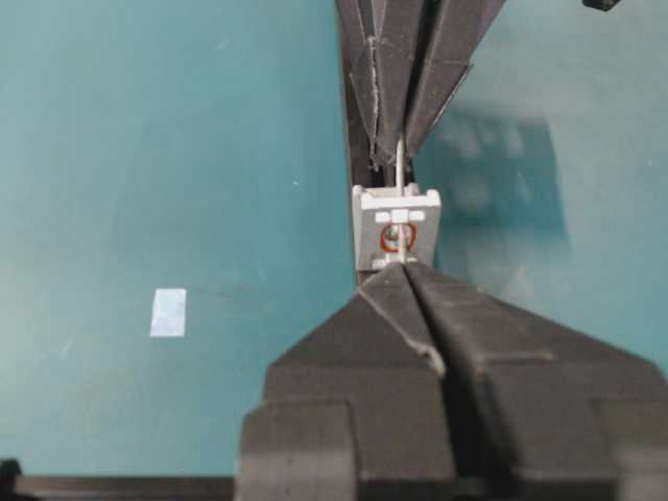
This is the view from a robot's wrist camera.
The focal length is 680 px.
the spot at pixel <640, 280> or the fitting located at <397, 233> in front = fitting located at <397, 233>
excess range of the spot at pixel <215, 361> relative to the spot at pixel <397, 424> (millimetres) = 134
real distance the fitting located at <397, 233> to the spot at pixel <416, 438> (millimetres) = 111
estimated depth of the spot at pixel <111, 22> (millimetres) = 309
